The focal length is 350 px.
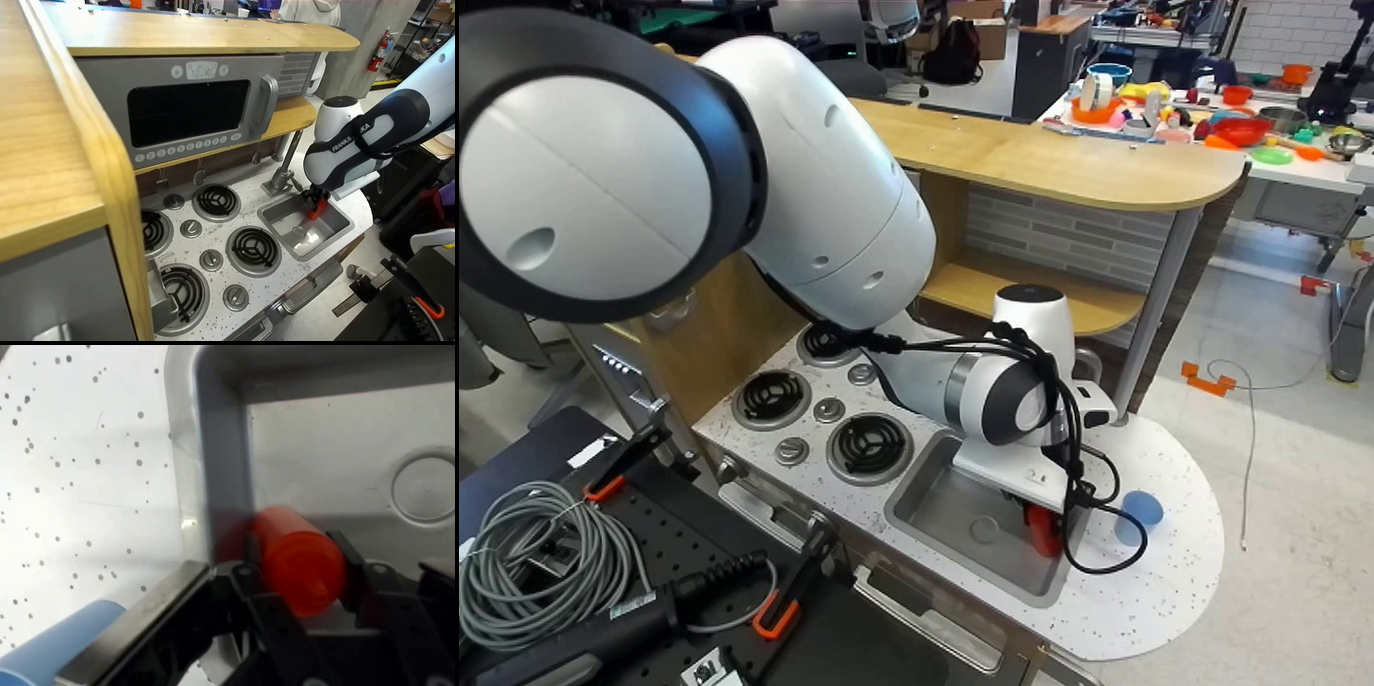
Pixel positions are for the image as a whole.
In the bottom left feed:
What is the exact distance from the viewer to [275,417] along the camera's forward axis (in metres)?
0.206

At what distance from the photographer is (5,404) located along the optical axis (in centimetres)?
18.0

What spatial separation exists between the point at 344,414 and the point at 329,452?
0.023m

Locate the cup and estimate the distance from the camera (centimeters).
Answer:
(47, 643), 14.0 centimeters

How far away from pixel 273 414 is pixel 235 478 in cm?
4.6

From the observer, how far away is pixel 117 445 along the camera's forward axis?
16.6 cm

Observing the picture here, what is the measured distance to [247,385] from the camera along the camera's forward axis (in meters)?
0.203

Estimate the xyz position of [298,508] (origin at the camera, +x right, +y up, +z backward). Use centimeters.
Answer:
(4.3, 0.4, -21.2)

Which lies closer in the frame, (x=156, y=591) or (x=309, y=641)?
(x=309, y=641)

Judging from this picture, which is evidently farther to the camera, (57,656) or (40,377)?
(40,377)

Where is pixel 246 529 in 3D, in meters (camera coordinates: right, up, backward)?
(0.011, -0.008, -0.207)

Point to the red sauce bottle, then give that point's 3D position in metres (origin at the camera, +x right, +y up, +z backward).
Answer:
(305, 572), at (0.031, -0.022, -0.135)

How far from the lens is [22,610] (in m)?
0.199

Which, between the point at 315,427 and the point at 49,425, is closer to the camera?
the point at 49,425

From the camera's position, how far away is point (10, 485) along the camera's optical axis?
187 mm

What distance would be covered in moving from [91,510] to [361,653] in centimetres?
14.0

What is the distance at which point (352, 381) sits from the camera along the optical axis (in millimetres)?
191

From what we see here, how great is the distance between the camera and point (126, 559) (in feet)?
0.573

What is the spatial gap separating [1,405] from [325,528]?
0.617 ft
